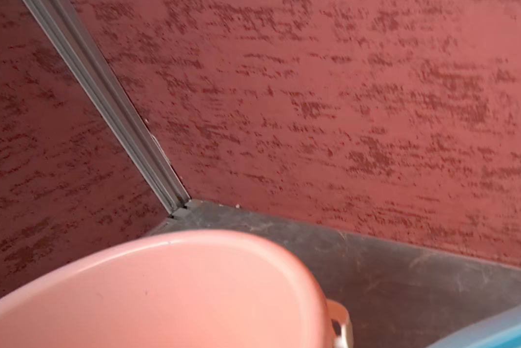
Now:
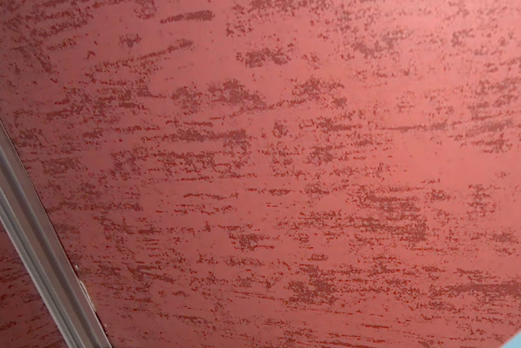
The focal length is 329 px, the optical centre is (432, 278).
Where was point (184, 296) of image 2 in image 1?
[251, 157]
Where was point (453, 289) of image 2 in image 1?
[505, 171]
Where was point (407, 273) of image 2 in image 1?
[462, 153]
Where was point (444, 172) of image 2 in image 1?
[514, 51]
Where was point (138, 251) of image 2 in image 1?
[203, 110]
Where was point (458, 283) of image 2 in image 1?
[510, 166]
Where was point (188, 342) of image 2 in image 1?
[258, 199]
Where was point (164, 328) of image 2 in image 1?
[235, 184]
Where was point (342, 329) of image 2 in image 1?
[397, 198]
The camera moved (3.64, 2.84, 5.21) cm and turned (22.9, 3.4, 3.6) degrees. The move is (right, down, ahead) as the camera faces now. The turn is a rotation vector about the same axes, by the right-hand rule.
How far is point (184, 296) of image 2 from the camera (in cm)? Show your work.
In image 1: (251, 157)
Lens distortion: small, but non-square pixels can throw off triangulation
Depth ≈ 47.2 cm
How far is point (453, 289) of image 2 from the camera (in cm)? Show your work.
In image 1: (505, 171)
Lens distortion: small, but non-square pixels can throw off triangulation
Depth ≈ 36.2 cm
